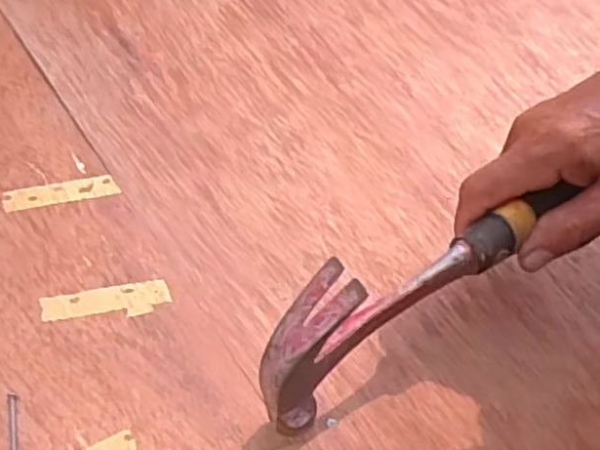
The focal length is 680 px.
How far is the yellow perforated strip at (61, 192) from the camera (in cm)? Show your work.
Edges: (2, 203), (116, 184)
Actual size ≈ 7.6 cm
Size in pixels = √((116 − 2)² + (203 − 184)²) = 116 px
Distance from the camera = focal length × actual size ÷ size in pixels = 680 × 7.6 ÷ 116 = 44.6 cm
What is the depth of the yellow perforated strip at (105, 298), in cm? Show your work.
Edges: (40, 314), (171, 295)
Actual size ≈ 7.9 cm
Size in pixels = √((171 − 40)² + (314 − 295)²) = 132 px
Distance from the camera = focal length × actual size ÷ size in pixels = 680 × 7.9 ÷ 132 = 40.7 cm
